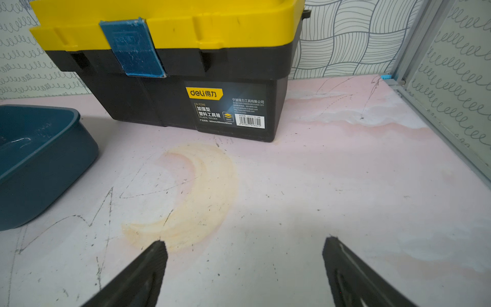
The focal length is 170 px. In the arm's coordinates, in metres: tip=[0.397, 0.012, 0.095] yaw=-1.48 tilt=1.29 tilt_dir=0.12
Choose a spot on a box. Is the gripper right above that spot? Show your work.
Box: pixel (40, 159)
Going straight down, the gripper lands at: (252, 284)
Error right in the image ~ -0.244 m
Error up in the image ~ 0.104 m
Image right, in the arm's axes = (cos(yaw), sin(yaw)) = (cos(-1.48), sin(-1.48)) = (0.091, -0.996)
Image up, in the arm's axes = (-sin(yaw), cos(yaw)) = (0.996, 0.091)
Move = error right * image right + error up * image up = -0.244 * (0.091, -0.996) + 0.104 * (0.996, 0.091) = (0.081, 0.252) m
Target = tip + move = (0.397, 0.012) + (0.081, 0.252) = (0.478, 0.264) m
Distance to move = sqrt(0.081**2 + 0.252**2) = 0.265 m
Lined up (within 0.02 m)? 0.265 >= 0.02, so no
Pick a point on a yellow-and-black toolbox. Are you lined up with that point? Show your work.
Yellow-and-black toolbox: pixel (170, 66)
Going straight down, the gripper lands at: (252, 284)
Error right in the image ~ -0.084 m
Error up in the image ~ 0.171 m
Image right, in the arm's axes = (cos(yaw), sin(yaw)) = (cos(-1.48), sin(-1.48)) = (0.091, -0.996)
Image up, in the arm's axes = (-sin(yaw), cos(yaw)) = (0.996, 0.091)
Move = error right * image right + error up * image up = -0.084 * (0.091, -0.996) + 0.171 * (0.996, 0.091) = (0.163, 0.099) m
Target = tip + move = (0.397, 0.012) + (0.163, 0.099) = (0.560, 0.111) m
Distance to move = sqrt(0.163**2 + 0.099**2) = 0.191 m
Lined up (within 0.02 m)? 0.191 >= 0.02, so no
